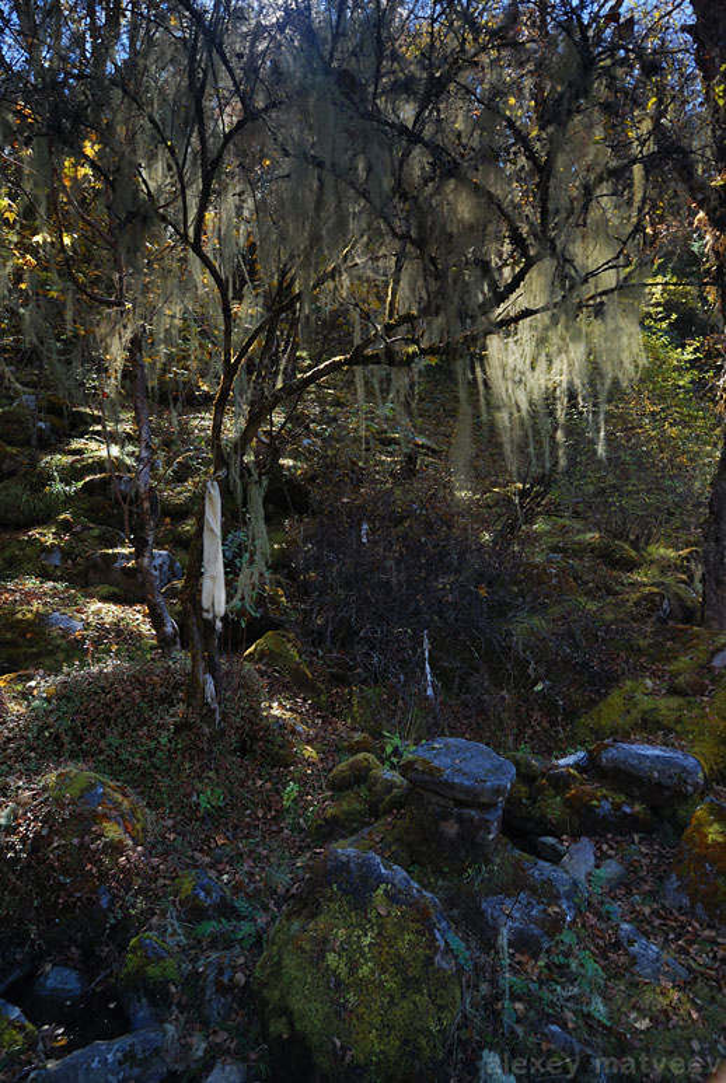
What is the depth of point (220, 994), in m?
2.891
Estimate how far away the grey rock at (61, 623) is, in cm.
598.8
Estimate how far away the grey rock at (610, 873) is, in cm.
380.9
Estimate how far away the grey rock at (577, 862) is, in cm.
393.0
